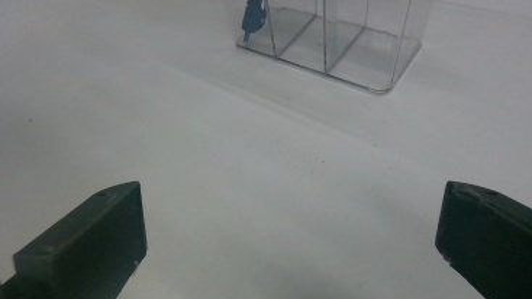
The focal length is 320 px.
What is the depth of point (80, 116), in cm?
23.7
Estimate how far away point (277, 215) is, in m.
0.166
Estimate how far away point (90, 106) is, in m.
0.241
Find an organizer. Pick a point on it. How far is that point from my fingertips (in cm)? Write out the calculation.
Where the fingertips would meet: pixel (285, 197), depth ≈ 11.2 cm
Organizer: pixel (350, 39), depth ≈ 22.5 cm
Ahead = object depth - fingertip depth = 22.5 - 11.2 = 11.3 cm
Right of the fingertips ≈ 5.6 cm
Down from the fingertips ≈ -10.5 cm
Distance = √(ahead² + right² + down²) = √(11.3² + 5.6² + (-10.5)²) = 16.4 cm
